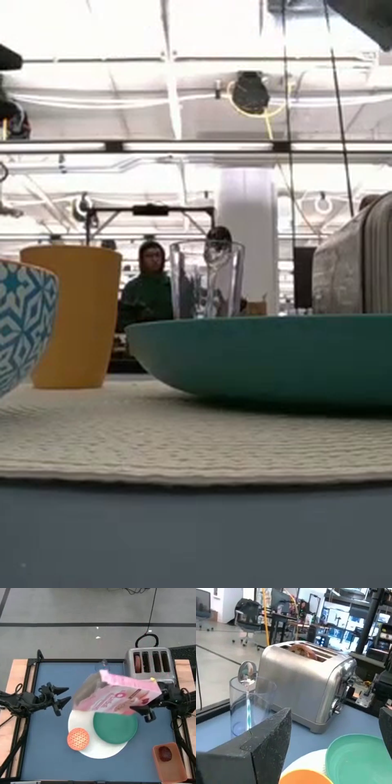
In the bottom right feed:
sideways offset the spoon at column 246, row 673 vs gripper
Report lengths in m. I'd say 0.150 metres left.
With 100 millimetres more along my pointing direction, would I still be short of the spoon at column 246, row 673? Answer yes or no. Yes
